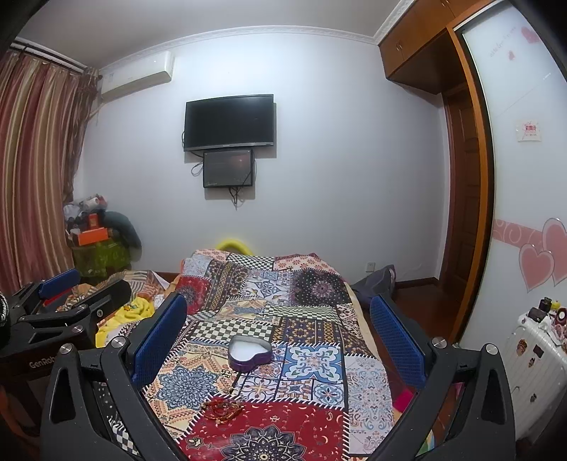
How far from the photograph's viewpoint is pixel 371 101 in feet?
5.011

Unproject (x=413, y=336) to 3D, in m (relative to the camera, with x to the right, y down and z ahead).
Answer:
(0.057, 0.043, 0.071)

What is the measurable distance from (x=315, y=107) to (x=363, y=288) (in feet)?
4.885

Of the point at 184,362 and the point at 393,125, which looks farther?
the point at 393,125

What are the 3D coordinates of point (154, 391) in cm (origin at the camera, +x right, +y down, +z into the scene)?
(-23.9, 30.7, 29.7)

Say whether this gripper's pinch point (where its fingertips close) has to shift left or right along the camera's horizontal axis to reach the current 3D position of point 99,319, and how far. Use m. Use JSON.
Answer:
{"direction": "left", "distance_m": 0.115}

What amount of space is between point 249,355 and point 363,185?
163.7 centimetres

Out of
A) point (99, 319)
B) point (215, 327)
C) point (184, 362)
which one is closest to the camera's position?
point (99, 319)

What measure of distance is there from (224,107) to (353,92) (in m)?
1.099

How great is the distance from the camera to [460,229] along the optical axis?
1.470 m

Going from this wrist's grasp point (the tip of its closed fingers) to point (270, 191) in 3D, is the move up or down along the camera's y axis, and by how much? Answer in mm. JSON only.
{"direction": "up", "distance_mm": 373}

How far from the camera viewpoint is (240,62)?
144.7 cm

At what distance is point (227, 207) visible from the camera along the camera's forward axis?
1.729m

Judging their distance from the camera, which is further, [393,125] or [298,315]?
[393,125]

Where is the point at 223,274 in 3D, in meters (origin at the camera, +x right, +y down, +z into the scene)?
(-0.236, 0.178, 0.947)

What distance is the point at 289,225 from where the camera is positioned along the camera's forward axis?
5.791ft

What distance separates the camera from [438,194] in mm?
1702

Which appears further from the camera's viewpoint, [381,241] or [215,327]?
[381,241]

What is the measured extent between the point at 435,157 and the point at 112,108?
3.273 m

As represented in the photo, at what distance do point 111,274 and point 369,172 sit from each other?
2141mm

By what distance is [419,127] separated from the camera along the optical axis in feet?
5.133

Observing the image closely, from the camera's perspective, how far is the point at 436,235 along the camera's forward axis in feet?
5.887

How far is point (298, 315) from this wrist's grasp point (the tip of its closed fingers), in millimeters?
546

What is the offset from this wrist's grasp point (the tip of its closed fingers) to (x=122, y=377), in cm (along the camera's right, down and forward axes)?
(-5.1, 1.0, -8.3)

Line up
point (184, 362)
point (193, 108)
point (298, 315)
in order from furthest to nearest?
1. point (193, 108)
2. point (298, 315)
3. point (184, 362)

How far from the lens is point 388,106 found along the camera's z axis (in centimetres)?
153.1

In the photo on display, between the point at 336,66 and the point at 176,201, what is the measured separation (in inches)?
72.34
